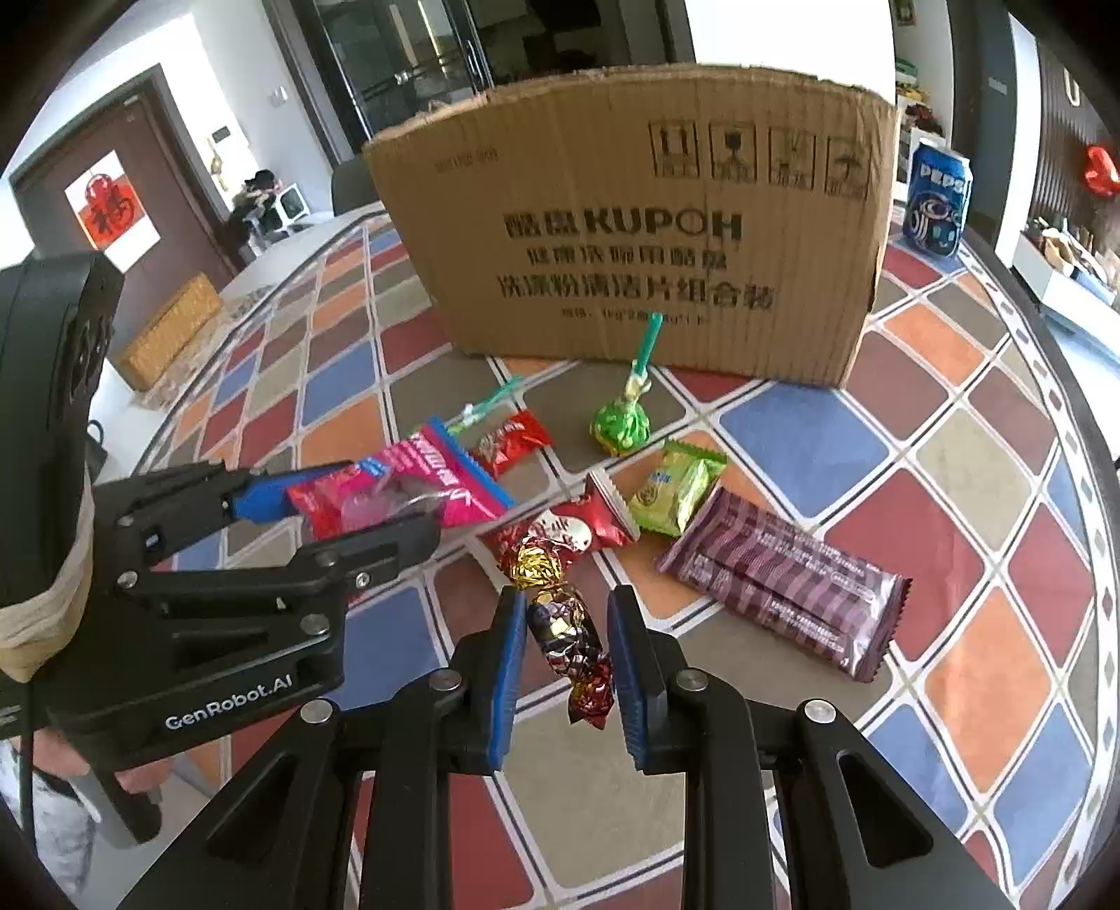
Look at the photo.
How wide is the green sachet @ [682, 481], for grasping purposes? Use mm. 23 mm.
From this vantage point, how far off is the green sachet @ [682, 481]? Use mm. 164 mm.
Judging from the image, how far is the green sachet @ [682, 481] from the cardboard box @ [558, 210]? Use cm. 12.4 cm.
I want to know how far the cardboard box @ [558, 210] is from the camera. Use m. 0.156 m.
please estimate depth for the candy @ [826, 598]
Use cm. 13.2 cm.
